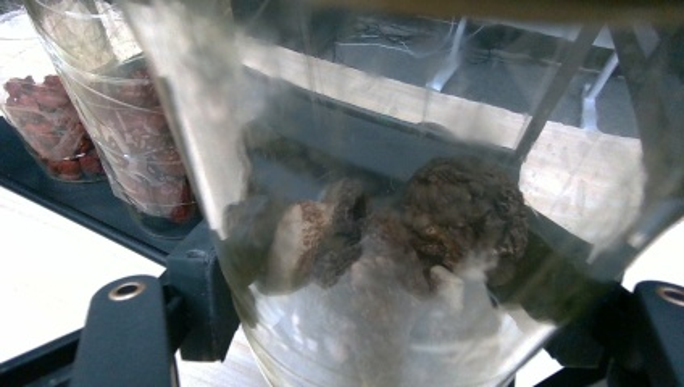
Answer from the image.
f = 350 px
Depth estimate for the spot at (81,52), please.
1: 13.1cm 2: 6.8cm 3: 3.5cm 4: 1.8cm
1
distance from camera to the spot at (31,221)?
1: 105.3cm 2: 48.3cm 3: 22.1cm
3
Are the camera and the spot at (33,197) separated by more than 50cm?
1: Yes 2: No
2
